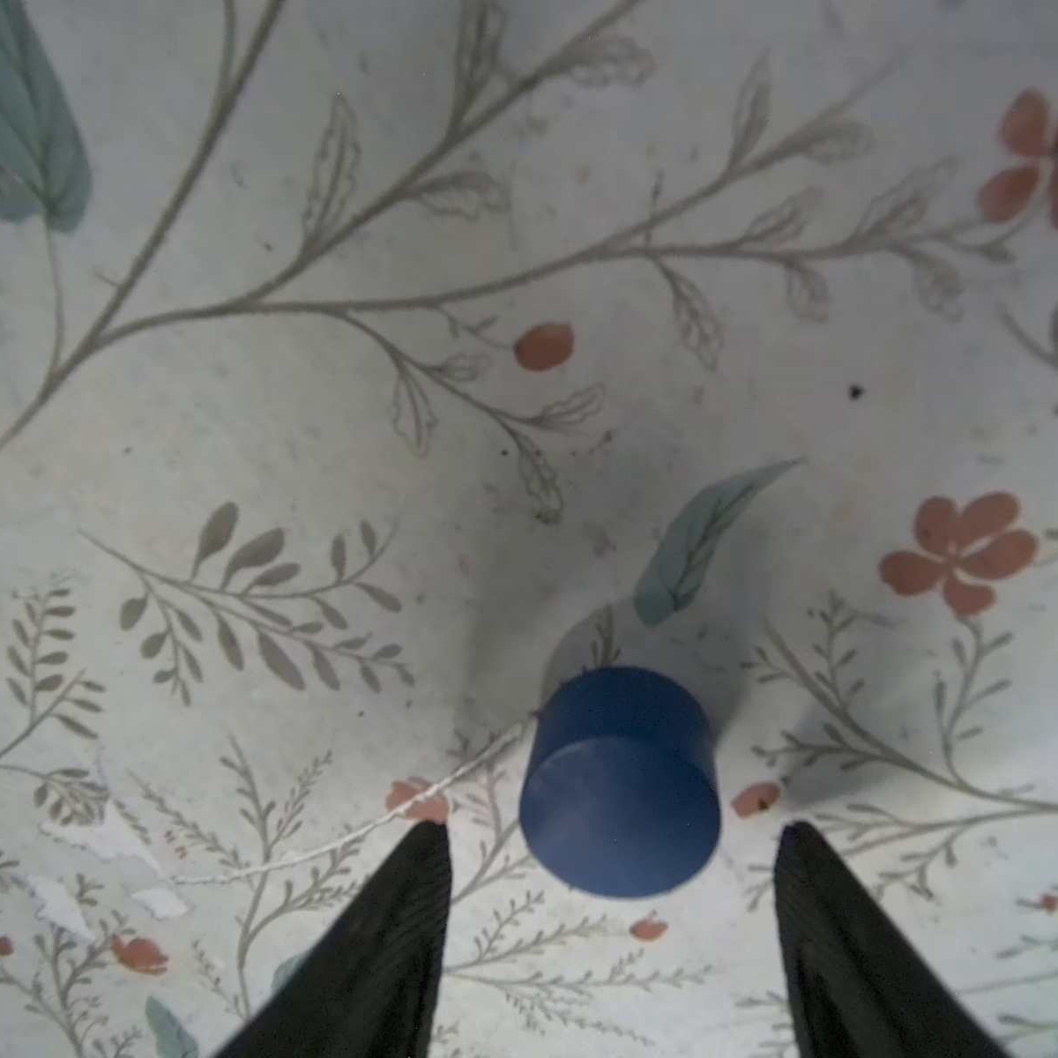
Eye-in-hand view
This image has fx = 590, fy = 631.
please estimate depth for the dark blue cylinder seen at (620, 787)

Approximately 3.3 inches.

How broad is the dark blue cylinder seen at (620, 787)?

Approximately 1.1 inches.

